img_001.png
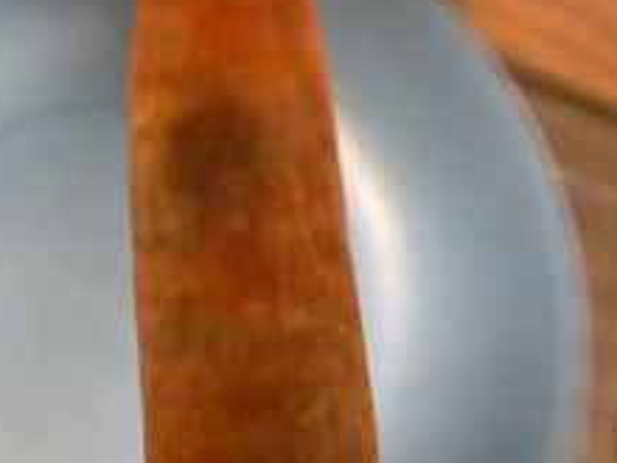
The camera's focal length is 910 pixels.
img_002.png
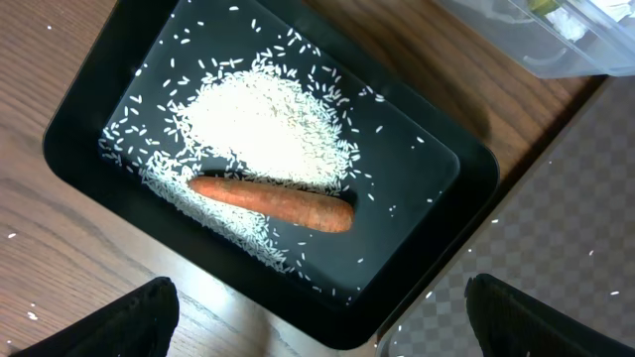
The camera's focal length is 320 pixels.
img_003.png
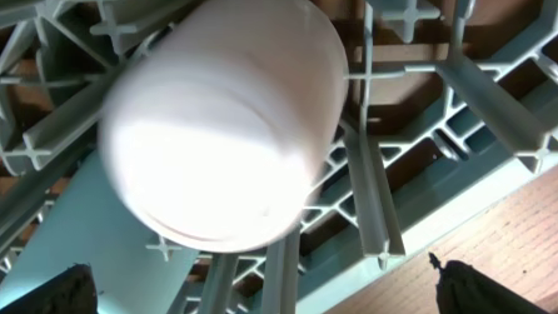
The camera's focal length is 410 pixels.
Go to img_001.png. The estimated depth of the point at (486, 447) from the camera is 22 cm.
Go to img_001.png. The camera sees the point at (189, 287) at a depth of 9 cm.
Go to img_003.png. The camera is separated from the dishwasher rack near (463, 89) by 16 cm.
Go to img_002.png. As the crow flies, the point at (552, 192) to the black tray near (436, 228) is 10 cm.
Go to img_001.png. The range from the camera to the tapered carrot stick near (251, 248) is 9 cm.
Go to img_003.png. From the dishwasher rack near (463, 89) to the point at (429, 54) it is 4 cm.
